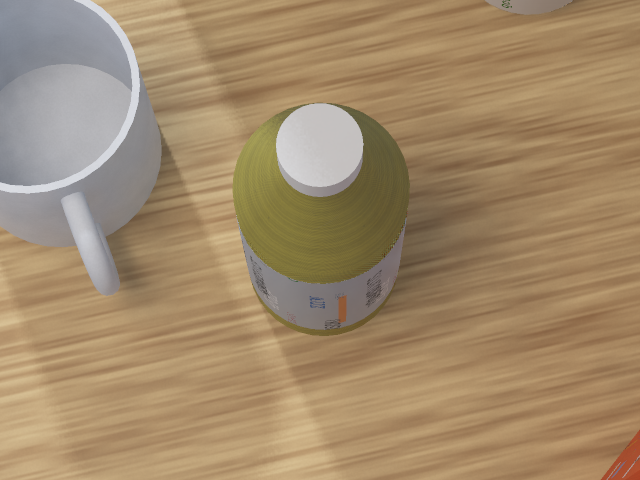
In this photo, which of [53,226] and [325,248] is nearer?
[325,248]

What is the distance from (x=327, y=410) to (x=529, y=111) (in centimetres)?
16.3

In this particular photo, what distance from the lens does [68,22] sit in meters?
0.74

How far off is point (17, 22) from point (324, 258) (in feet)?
0.62

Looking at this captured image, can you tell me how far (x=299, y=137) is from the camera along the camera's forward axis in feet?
1.98

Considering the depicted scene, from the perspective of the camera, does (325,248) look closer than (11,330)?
Yes

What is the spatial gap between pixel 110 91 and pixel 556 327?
8.86 inches

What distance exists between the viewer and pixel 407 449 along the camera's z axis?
0.76 metres

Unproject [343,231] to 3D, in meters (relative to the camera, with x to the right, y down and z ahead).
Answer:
(0.008, -0.003, 0.634)

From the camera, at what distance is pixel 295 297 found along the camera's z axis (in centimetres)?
69.7

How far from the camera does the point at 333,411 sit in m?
0.76

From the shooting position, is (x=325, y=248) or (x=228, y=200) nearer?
(x=325, y=248)

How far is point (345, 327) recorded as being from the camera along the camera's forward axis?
757mm

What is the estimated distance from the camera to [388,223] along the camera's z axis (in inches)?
25.44

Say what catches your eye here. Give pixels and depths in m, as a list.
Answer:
- bottle (322, 216): 0.627 m

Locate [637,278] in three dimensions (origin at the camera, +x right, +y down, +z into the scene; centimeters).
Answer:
(14.0, 1.7, 77.3)

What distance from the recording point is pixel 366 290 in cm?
70.0

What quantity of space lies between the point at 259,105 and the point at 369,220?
0.563 ft
